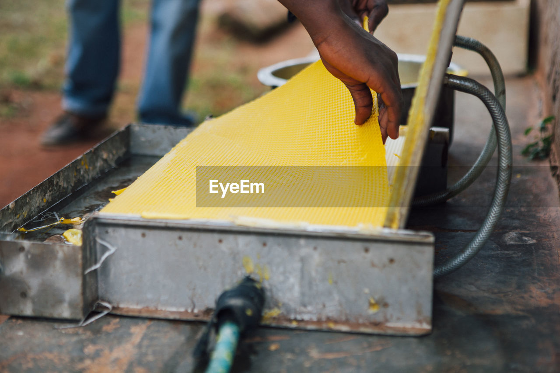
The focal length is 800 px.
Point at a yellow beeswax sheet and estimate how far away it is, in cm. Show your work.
Position in the image: (283, 146)
Endpoints: (101, 211), (381, 141)
Span in pixels = √((381 − 101)² + (211 − 141)²) = 289 px
Actual span ≈ 34.4 cm
Distance from the camera = focal length × actual span / span in pixels = 800 × 34.4 / 289 = 95.2 cm
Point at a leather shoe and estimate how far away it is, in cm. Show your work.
Position in the image: (71, 129)
Endpoints: (41, 139), (106, 117)
Span in pixels = √((106 − 41)² + (139 − 117)²) = 69 px
Actual span ≈ 17.7 cm
Distance from the camera = focal length × actual span / span in pixels = 800 × 17.7 / 69 = 205.2 cm
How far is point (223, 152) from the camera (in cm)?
99.8
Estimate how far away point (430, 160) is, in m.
1.057
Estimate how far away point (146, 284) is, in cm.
80.6
